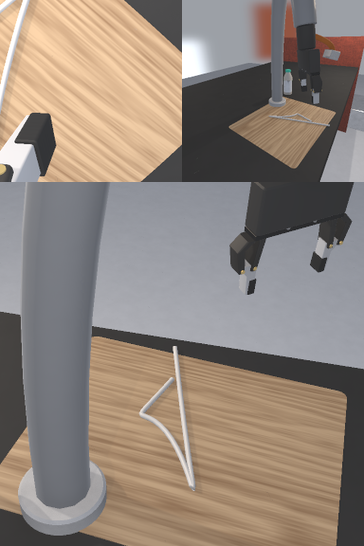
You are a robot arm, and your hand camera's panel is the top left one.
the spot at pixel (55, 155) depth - 31.5 centimetres
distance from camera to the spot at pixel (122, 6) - 25.4 centimetres
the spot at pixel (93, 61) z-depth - 27.4 centimetres
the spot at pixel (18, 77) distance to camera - 28.6 centimetres
